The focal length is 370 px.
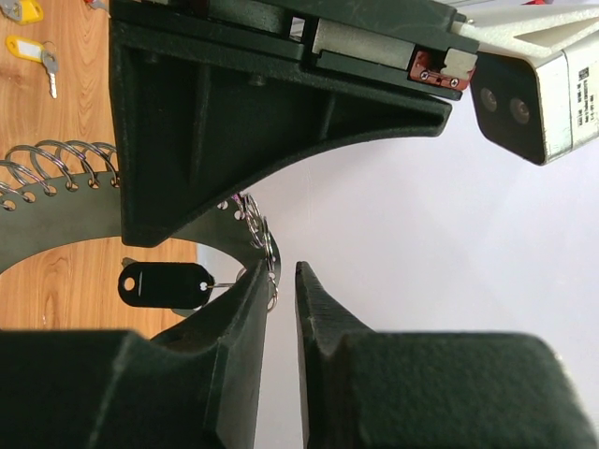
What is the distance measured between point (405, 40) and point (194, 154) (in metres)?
0.071

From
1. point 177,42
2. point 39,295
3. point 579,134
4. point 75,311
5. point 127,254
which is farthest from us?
point 127,254

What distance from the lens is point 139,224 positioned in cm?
13.4

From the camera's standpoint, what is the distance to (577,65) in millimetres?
110

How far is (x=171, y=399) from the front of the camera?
4.7cm

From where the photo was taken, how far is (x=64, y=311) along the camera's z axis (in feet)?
1.394

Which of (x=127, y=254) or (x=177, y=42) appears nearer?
(x=177, y=42)

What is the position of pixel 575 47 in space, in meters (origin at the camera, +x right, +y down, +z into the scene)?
(0.083, -0.052, 0.107)

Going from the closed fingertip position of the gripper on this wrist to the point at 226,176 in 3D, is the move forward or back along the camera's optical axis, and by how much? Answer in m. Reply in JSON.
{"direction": "back", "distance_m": 0.023}

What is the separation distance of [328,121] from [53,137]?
0.442 meters

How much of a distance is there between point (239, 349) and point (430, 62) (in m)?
0.093

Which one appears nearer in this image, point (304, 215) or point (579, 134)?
point (579, 134)

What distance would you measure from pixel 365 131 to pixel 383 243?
0.625 meters

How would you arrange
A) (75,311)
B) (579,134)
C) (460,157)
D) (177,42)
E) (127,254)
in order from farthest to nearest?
1. (460,157)
2. (127,254)
3. (75,311)
4. (579,134)
5. (177,42)

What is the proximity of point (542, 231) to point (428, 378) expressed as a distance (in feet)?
2.523

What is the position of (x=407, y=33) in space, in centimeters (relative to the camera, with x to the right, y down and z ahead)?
(2.9, -5.0, 9.5)

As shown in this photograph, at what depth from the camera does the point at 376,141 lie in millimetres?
761

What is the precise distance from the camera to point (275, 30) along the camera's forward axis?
0.313 ft

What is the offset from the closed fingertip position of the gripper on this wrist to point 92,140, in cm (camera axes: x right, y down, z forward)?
(-27.3, -13.1, 34.4)

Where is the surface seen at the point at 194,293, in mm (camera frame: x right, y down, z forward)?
(-45, 31, 159)

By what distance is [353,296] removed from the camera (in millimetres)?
709

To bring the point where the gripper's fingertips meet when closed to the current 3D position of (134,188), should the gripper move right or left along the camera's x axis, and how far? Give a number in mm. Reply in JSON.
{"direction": "left", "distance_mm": 49}

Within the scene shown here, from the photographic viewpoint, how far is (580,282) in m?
0.633

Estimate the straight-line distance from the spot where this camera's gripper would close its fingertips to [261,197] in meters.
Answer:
0.648

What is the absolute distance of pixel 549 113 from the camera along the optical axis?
0.117 meters

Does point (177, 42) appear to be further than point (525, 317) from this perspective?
No

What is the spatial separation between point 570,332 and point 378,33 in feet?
2.412
